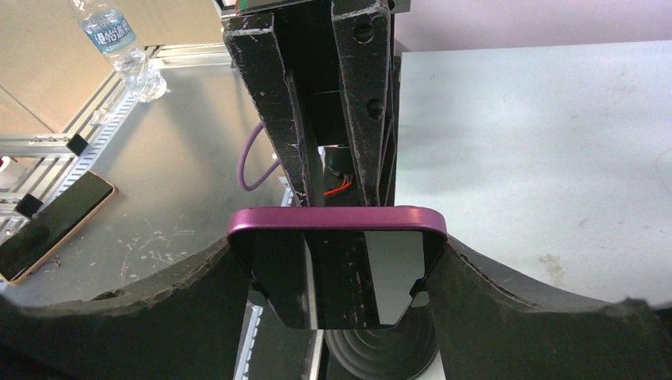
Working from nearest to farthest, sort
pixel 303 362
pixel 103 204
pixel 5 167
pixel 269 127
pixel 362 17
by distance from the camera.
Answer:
pixel 362 17, pixel 269 127, pixel 303 362, pixel 103 204, pixel 5 167

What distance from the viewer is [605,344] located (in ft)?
0.16

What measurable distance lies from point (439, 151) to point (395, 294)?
1.173ft

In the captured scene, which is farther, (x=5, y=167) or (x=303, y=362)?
(x=5, y=167)

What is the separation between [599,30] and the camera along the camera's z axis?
57.2cm

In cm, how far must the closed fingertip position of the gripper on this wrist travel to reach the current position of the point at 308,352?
23.0

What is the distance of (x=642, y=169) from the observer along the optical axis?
40.2cm

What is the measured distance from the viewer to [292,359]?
32.7cm

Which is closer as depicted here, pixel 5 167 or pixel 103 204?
pixel 103 204

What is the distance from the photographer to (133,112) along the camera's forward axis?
24.17 inches

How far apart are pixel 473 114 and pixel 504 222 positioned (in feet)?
0.60

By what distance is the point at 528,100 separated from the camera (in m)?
0.49

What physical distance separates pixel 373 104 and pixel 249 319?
0.960ft

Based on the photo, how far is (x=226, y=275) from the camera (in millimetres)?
110

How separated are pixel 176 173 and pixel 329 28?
0.43 meters

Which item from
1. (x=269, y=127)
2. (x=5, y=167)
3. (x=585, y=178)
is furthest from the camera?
(x=5, y=167)

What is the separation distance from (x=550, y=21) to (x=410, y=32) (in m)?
0.23

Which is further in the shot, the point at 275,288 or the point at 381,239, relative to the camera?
the point at 275,288

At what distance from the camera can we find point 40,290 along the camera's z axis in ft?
1.35

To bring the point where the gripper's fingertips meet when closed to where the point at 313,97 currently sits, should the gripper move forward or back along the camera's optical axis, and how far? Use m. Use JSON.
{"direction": "forward", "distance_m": 0.023}

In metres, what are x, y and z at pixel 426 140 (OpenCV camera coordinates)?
(0.122, -0.070, 0.476)

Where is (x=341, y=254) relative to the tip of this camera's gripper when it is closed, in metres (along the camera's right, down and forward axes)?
(0.001, 0.003, -0.039)

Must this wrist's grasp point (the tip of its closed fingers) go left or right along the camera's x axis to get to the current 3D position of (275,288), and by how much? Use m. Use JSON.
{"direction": "left", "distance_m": 0.024}

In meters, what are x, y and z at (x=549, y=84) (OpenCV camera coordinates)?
(0.317, -0.160, 0.509)

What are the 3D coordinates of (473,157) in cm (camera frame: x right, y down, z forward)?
(17.7, -4.4, 44.7)

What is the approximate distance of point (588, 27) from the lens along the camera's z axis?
1.871 ft

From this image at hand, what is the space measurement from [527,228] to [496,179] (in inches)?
2.88
